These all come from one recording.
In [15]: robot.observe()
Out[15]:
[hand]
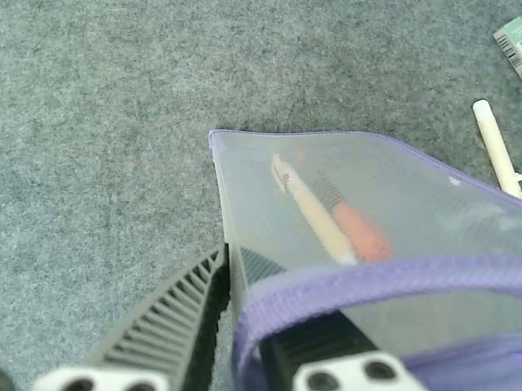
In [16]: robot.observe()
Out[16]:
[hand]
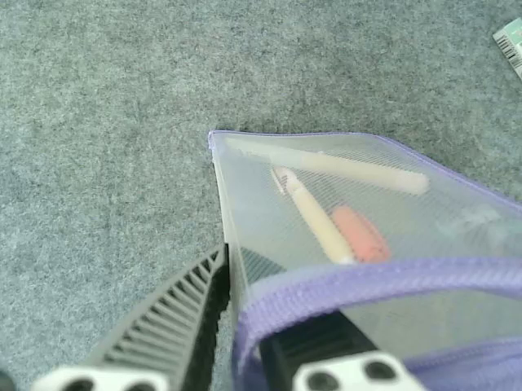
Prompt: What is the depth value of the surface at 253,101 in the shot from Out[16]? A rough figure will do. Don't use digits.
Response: Twenty-nine centimetres

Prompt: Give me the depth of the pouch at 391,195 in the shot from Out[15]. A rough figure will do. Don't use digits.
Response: Twenty-four centimetres

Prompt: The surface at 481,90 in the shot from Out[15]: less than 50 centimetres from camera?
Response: Yep

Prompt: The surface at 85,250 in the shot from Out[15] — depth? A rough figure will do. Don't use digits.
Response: Twenty-seven centimetres

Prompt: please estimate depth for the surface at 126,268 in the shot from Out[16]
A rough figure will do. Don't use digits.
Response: Twenty-seven centimetres

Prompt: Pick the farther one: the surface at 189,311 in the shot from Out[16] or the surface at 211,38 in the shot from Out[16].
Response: The surface at 211,38 in the shot from Out[16]

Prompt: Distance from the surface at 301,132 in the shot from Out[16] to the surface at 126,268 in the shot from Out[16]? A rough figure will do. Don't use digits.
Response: Seventeen centimetres

